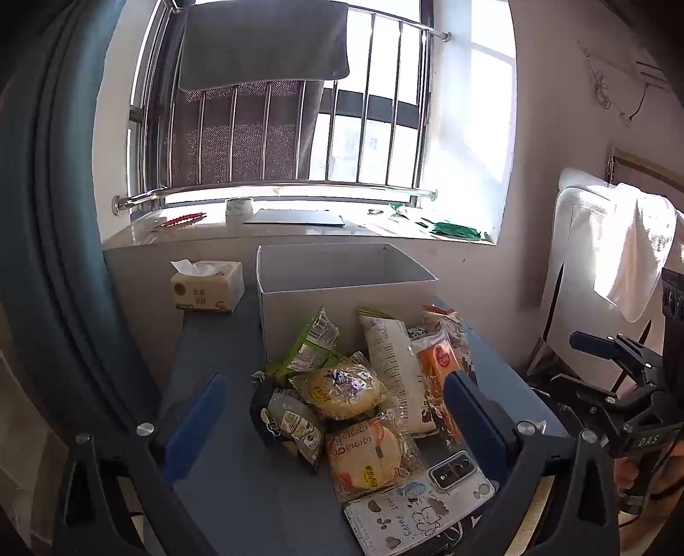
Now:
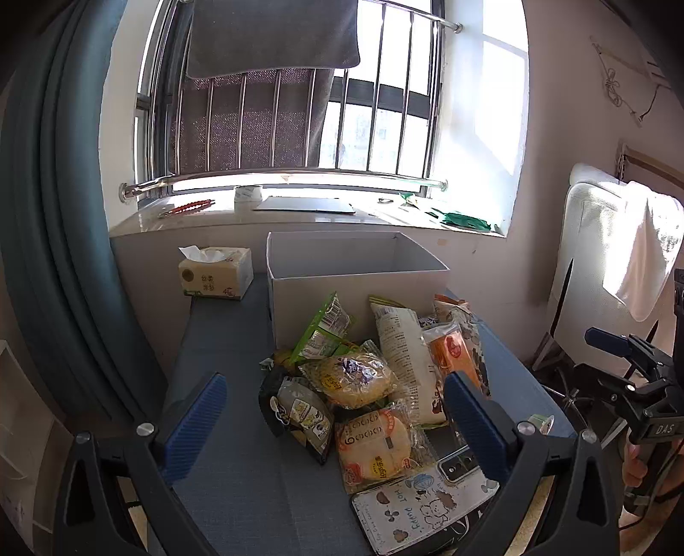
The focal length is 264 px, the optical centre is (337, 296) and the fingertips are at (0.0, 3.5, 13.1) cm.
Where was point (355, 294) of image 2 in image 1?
[344, 307]
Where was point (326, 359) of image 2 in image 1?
[315, 371]
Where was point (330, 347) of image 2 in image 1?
[319, 359]
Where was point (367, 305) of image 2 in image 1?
[355, 317]
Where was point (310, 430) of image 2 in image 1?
[300, 440]
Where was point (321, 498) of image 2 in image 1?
[313, 506]
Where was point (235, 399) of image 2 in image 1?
[230, 408]
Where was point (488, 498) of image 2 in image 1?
[481, 504]
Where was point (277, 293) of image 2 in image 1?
[267, 306]
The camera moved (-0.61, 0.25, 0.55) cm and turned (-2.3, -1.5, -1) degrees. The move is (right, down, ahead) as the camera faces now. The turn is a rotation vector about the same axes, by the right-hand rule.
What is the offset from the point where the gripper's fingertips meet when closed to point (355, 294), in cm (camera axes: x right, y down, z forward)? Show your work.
Match in image 1: (344, 307)
Lens distortion: small
Without the rotation = (344, 307) rotated by (2.3, 1.5, 1) degrees = (351, 297)
Parallax in x = 351 - 355 = -4 px, too small to triangulate
Depth: about 37.3 cm
Right of the camera: about 2.7 cm
Down from the camera: about -0.2 cm
Offset = (right, down, depth) - fingertips = (2.7, -0.2, 37.3) - (0.0, 3.5, 13.1) = (2.7, -3.7, 24.2) cm
Between the fingers? no
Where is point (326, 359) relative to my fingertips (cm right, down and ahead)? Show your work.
Match in image 1: (315, 371)
Lens distortion: small
Without the rotation = (315, 371) rotated by (2.3, 1.5, 1) degrees = (321, 359)
Parallax in x = 321 - 326 = -5 px, too small to triangulate
Depth: about 30.1 cm
Right of the camera = (x - centre x) * depth / focal length = (326 - 337) * 30.1 / 264 = -1.3 cm
Down from the camera = (y - centre y) * depth / focal length = (359 - 296) * 30.1 / 264 = 7.2 cm
Offset = (right, down, depth) - fingertips = (-1.3, 7.2, 30.1) - (0.0, 3.5, 13.1) = (-1.3, 3.7, 17.0) cm
Between the fingers? no
